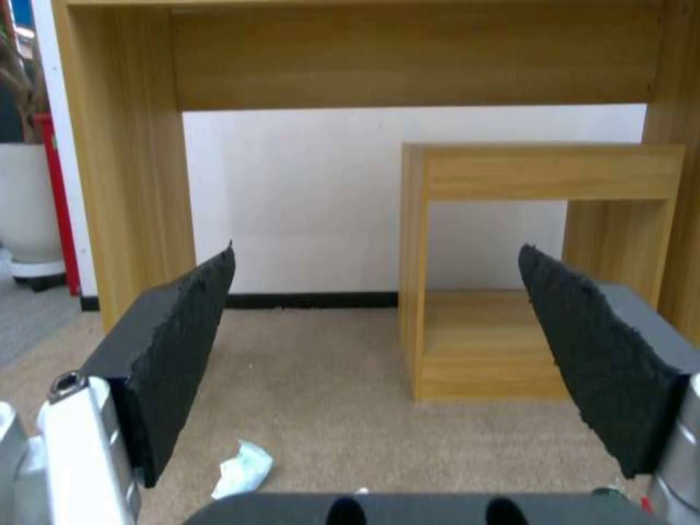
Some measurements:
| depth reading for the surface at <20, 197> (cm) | 144 |
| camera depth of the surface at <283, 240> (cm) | 133 |
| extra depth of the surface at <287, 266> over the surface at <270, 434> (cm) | 55 |
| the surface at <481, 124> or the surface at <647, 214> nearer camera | surface at <647, 214> |
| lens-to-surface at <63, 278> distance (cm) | 158 |
